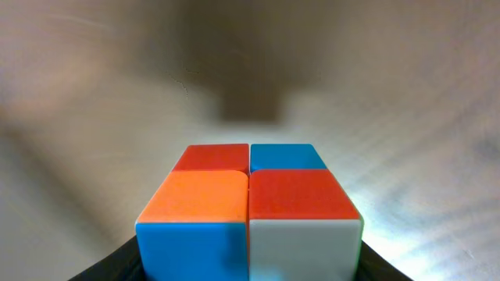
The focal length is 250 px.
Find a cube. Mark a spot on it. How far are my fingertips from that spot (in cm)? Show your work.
Where the fingertips would meet: pixel (247, 232), depth ≈ 9.5 cm
Cube: pixel (306, 221), depth ≈ 5.7 cm
Ahead = object depth - fingertip depth = 5.7 - 9.5 = -3.8 cm
Right of the fingertips ≈ 1.4 cm
Down from the fingertips ≈ -1.6 cm
Distance = √(ahead² + right² + down²) = √((-3.8)² + 1.4² + (-1.6)²) = 4.4 cm
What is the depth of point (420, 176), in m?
0.170
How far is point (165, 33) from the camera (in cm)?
15.4
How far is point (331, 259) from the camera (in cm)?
6.0
